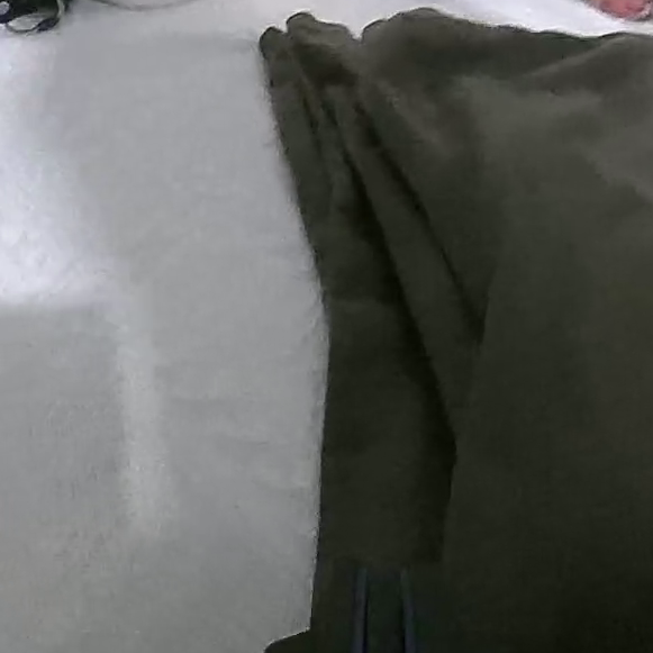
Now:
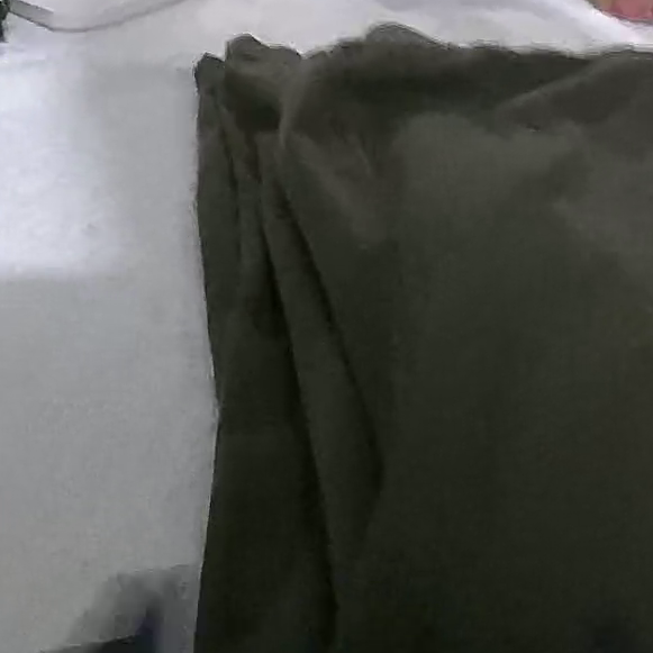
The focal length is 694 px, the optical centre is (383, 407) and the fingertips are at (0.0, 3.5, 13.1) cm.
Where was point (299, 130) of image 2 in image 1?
[381, 78]
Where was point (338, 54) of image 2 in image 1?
[401, 22]
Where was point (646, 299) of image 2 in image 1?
out of view
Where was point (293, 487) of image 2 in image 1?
[394, 346]
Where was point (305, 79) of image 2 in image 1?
[377, 40]
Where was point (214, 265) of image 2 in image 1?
[304, 187]
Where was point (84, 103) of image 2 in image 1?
[155, 66]
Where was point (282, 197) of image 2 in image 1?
[370, 129]
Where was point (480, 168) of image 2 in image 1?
[521, 116]
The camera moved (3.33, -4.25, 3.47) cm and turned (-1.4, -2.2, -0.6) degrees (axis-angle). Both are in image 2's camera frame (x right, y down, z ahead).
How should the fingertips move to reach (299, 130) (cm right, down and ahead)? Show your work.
Same point in image 1: (381, 78)
Lens distortion: large, but it mostly cancels out here
Corrected for the turn = (381, 78) rotated by (1.4, 2.2, 0.6) degrees = (411, 57)
Shift in x = 411 − 299 = 112 px
Pixels from centre = 411 − 383 = 28 px
Depth = (focal length × move right − pixels from centre × move ahead) ÷ shift = (694 × 3.33 − 28 × 3.47) ÷ 112 = (2311.02 − 97.16) ÷ 112 = 2213.86 ÷ 112 = 19.8 cm
Right of the camera ≈ -2.5 cm
Down from the camera ≈ -8.4 cm
Offset = (right, down, depth) − fingertips = (-2.5, -8.4, 19.8) − (0.0, 3.5, 13.1) = (-2.5, -11.9, 6.7) cm
If I closed now, would that point be between the fingertips? no
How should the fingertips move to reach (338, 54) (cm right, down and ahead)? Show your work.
Same point in image 1: (401, 22)
Lens distortion: too large to triangulate
Depth ≈ 21.1 cm
Right of the camera ≈ -1.5 cm
Down from the camera ≈ -11.9 cm
Offset = (right, down, depth) − fingertips = (-1.5, -11.9, 21.1) − (0.0, 3.5, 13.1) = (-1.5, -15.4, 8.0) cm
If I closed now, would that point be between the fingertips? no
